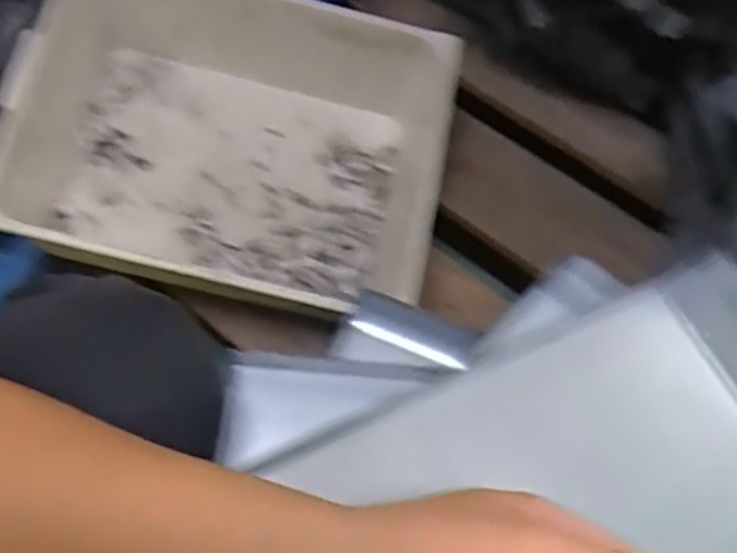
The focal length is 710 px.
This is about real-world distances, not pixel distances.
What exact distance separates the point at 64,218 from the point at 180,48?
20.3cm

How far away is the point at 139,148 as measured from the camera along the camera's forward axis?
69.2 cm

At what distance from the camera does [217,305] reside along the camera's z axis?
2.118 feet

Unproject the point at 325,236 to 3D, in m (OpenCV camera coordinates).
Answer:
(-0.044, -0.039, 0.700)

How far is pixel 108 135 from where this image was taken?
0.677 metres

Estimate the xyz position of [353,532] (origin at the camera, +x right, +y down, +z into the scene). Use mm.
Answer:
(-6, 89, 245)

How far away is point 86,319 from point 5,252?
1.099 ft

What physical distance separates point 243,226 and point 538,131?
318 millimetres

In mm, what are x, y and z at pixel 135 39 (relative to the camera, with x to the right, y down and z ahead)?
(-229, -231, 689)

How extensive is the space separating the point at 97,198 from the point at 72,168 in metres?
0.035

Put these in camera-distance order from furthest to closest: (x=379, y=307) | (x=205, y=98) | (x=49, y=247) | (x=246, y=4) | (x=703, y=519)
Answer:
(x=205, y=98) → (x=246, y=4) → (x=49, y=247) → (x=379, y=307) → (x=703, y=519)

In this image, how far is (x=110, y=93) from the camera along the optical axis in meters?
0.704

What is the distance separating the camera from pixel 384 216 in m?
0.719

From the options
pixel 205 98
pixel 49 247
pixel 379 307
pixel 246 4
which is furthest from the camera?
pixel 205 98

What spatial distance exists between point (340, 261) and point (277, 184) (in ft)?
0.333

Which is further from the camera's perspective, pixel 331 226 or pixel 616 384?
pixel 331 226

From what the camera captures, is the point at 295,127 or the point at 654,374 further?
the point at 295,127

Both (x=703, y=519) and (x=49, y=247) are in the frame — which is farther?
(x=49, y=247)

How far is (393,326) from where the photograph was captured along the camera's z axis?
473 mm

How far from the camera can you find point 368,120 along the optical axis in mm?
732

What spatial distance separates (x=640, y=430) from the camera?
15.35 inches

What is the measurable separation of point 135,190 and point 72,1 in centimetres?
17.6

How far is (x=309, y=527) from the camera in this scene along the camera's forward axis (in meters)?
0.246
